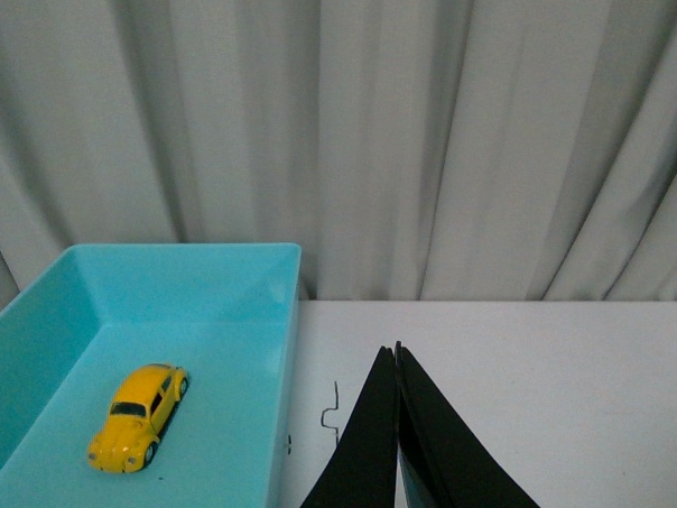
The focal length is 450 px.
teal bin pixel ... (x=246, y=317)
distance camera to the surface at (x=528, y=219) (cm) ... 47.1
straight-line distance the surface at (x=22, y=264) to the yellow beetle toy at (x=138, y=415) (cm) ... 28.0
